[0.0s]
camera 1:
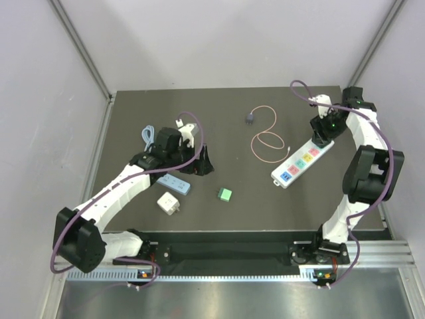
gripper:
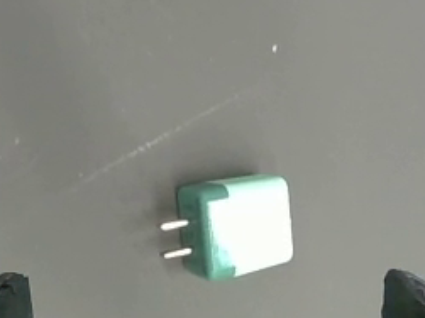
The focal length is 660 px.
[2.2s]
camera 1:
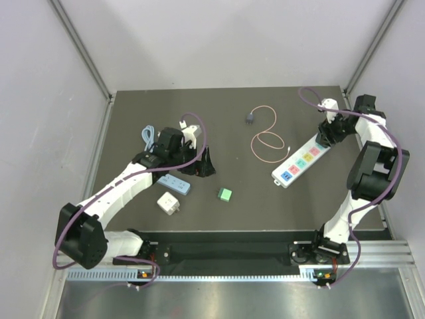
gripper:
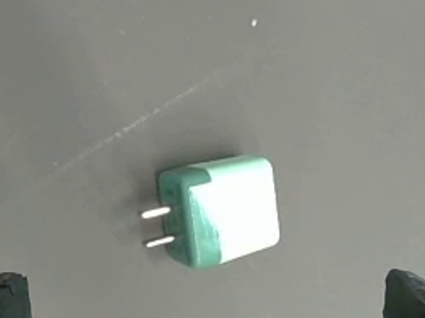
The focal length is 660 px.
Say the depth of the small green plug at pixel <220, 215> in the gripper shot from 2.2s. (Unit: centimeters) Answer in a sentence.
It's 27.5 centimeters away.

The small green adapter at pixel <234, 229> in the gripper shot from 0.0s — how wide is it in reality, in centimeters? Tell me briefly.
5.1 centimeters

